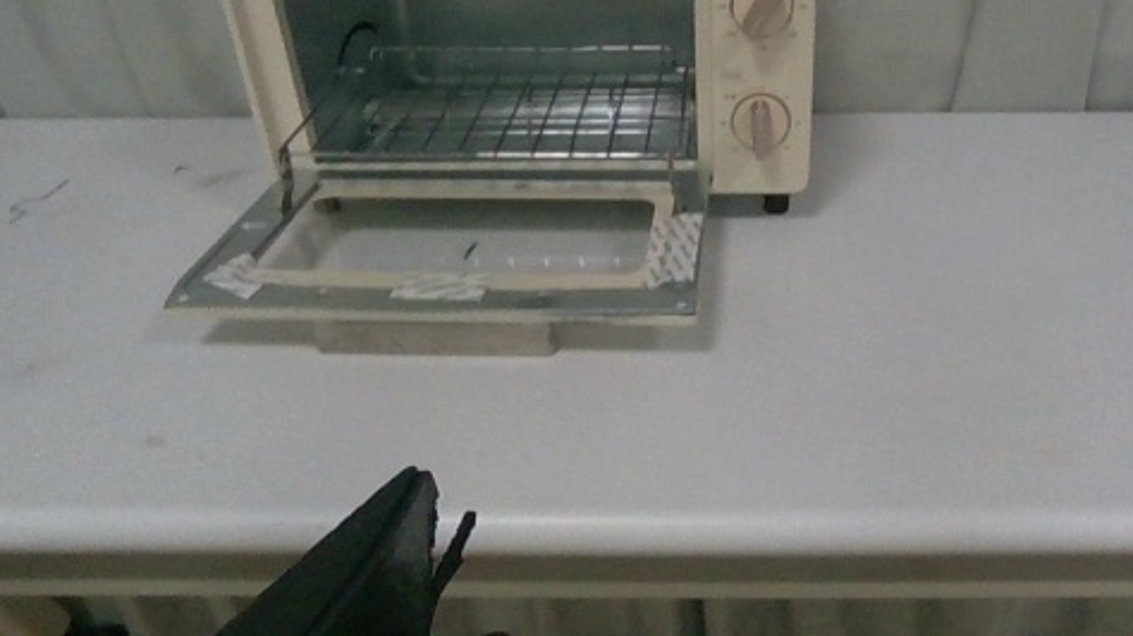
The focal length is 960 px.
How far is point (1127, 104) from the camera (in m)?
0.792
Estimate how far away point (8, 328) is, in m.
0.557
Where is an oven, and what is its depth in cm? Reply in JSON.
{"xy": [510, 70], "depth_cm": 74.8}
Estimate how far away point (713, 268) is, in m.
0.602
